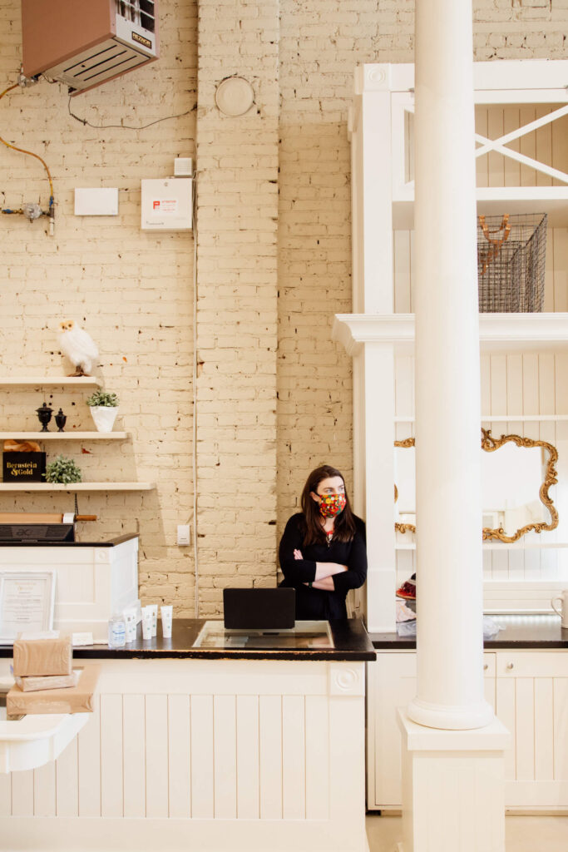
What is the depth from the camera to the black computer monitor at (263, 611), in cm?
305.7
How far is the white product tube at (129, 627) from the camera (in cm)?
308.4
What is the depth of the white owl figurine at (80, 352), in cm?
430.5
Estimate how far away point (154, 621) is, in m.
3.14
